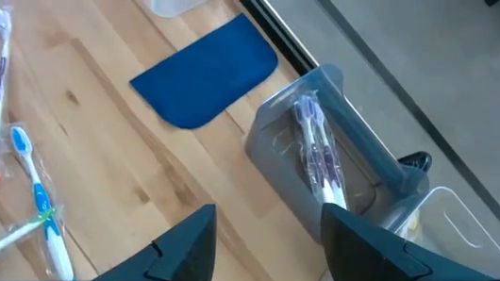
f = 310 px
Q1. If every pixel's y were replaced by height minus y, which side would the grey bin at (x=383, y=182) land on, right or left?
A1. right

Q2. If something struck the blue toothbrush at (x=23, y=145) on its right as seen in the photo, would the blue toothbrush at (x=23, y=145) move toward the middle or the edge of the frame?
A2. the edge

